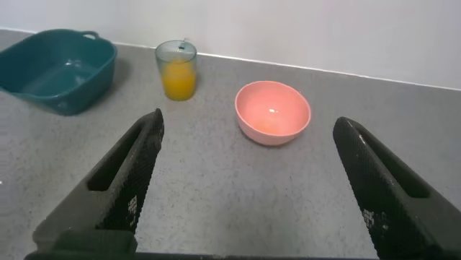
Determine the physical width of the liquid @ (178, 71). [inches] Around 2.8 in across.
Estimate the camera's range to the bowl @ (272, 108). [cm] That's 51.3 cm.
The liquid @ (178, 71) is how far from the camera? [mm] Close to 476 mm.
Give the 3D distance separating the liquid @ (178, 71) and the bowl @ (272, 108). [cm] They're about 21.4 cm apart.
